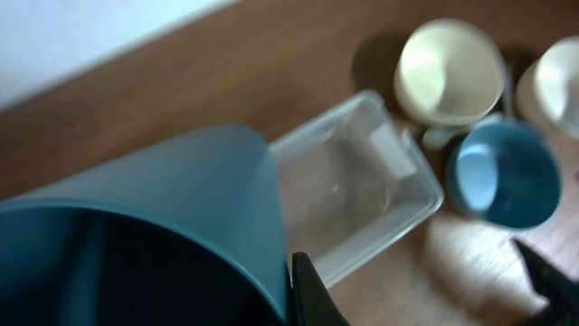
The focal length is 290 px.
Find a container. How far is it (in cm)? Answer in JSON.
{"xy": [360, 186], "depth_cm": 48.3}
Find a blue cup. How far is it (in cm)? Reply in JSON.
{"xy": [503, 177], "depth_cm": 49.8}
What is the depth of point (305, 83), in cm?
51.1
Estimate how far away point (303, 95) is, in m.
0.506
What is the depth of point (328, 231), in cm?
46.5
